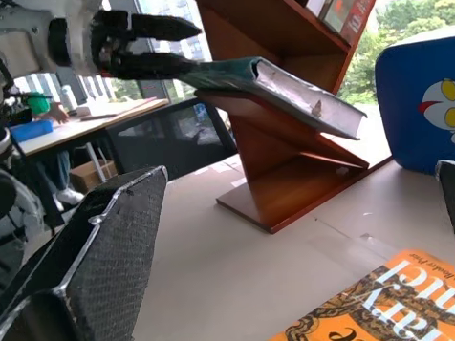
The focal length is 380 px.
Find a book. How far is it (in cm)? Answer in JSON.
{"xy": [303, 100], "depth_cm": 34.0}
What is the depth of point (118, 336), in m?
0.067
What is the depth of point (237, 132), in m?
0.553
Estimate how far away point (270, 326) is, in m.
0.296
